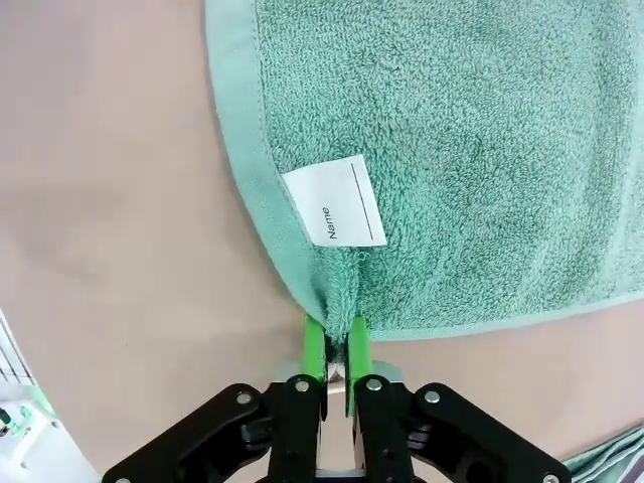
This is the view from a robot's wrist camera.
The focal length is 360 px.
The point at (371,198) sits 13cm from the camera.
The point at (187,316) has a depth from the camera of 15cm.
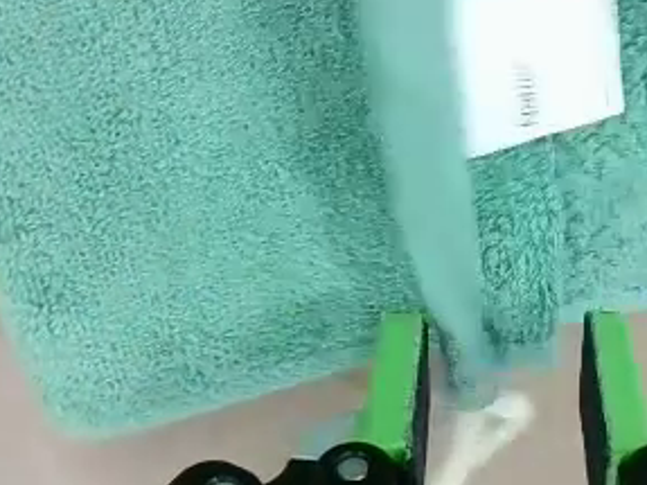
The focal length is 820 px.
The point at (30,386) sits 19cm from the camera.
The point at (397,285) has a depth from the camera of 18cm.
